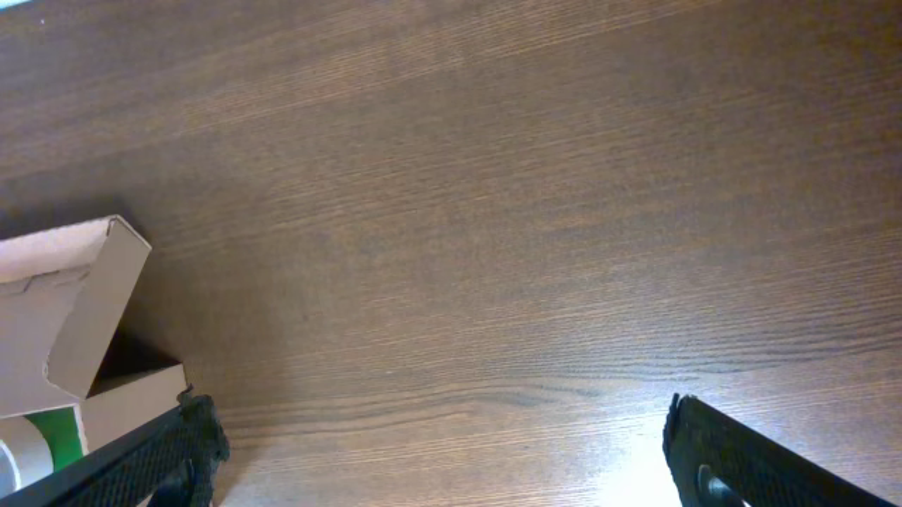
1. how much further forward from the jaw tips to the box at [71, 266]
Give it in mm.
275 mm
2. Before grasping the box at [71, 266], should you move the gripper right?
no
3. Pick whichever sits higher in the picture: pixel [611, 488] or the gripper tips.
the gripper tips
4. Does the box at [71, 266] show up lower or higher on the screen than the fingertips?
higher
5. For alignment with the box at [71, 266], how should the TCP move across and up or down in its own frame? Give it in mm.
left by 326 mm, down by 102 mm
